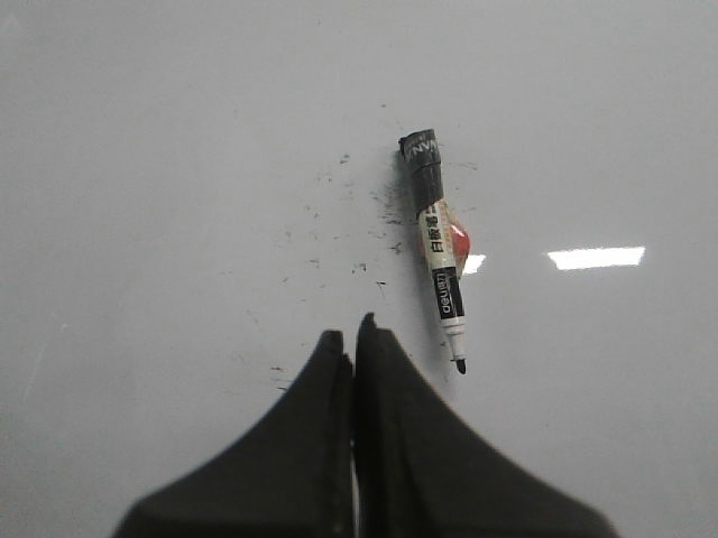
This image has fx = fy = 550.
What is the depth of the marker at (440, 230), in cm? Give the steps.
Physical size ≈ 11.3 cm
Edge pixels: (418, 133), (464, 332)
Size in pixels = √((464 - 418)² + (332 - 133)²) = 204 px
Distance from the camera = focal length · physical size / size in pixels = 550 · 11.3 / 204 = 30.5 cm
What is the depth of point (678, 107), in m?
0.323
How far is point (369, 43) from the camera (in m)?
0.344
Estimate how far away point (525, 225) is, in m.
0.325
